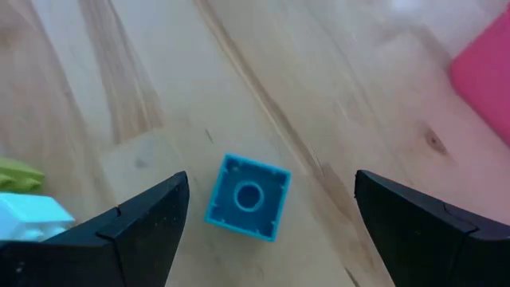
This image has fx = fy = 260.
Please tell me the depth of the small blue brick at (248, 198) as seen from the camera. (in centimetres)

The small blue brick at (248, 198) sits about 12 centimetres away.

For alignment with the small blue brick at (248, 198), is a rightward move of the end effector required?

Nope.

